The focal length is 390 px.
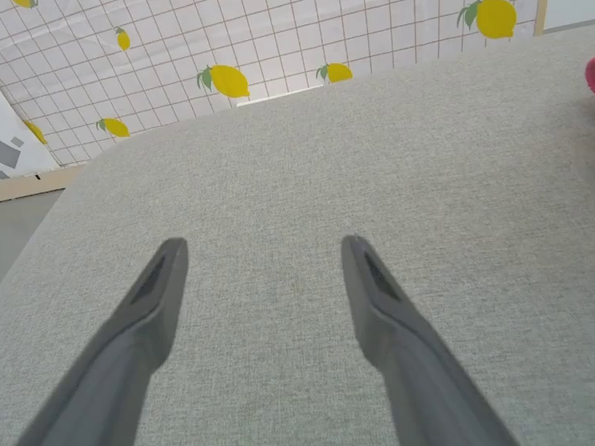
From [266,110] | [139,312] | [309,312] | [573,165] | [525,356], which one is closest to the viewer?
[139,312]

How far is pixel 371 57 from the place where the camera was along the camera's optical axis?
91.1 centimetres

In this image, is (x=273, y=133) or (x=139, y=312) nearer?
(x=139, y=312)

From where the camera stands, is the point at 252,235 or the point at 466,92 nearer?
the point at 252,235

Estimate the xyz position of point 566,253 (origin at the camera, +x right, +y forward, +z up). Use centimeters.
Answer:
(13.7, 21.4, -1.6)

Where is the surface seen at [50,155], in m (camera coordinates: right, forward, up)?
(-0.724, 1.064, 0.201)

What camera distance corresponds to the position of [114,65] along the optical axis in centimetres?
89.3

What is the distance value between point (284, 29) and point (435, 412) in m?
0.918

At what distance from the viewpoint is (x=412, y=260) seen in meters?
0.230

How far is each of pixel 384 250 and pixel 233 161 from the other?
0.171 m

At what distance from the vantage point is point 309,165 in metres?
0.317

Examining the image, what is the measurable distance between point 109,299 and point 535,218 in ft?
0.898

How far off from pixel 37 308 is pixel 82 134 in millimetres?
899

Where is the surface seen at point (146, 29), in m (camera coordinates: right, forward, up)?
(-0.340, 0.841, 0.439)

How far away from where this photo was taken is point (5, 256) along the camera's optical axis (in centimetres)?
98.1

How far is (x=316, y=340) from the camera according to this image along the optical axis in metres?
0.209

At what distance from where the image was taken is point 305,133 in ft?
1.170

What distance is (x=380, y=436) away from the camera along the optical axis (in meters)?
0.174

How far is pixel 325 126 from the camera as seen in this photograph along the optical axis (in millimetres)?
358

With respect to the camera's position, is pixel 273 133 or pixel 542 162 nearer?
pixel 542 162

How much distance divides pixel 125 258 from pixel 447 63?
365 millimetres

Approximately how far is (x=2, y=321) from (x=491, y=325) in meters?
0.338

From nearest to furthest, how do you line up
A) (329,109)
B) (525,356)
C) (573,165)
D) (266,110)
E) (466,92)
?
(525,356), (573,165), (466,92), (329,109), (266,110)
